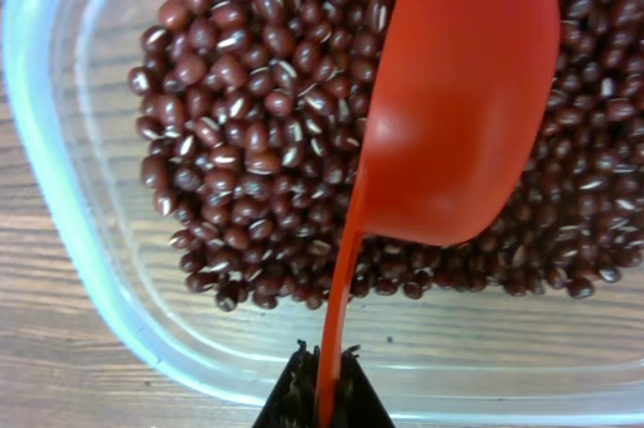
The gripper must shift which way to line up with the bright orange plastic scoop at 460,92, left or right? right
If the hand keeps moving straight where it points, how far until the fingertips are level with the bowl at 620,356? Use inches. around 2.7 inches
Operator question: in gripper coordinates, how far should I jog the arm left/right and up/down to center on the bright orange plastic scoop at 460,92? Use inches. right 1.1 inches; up 2.4 inches
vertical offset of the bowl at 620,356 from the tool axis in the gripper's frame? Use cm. down 5.8 centimetres
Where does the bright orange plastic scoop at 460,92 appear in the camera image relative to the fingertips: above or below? above
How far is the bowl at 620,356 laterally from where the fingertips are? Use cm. right 12.8 centimetres
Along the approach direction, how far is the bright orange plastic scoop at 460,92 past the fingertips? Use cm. around 1.8 centimetres
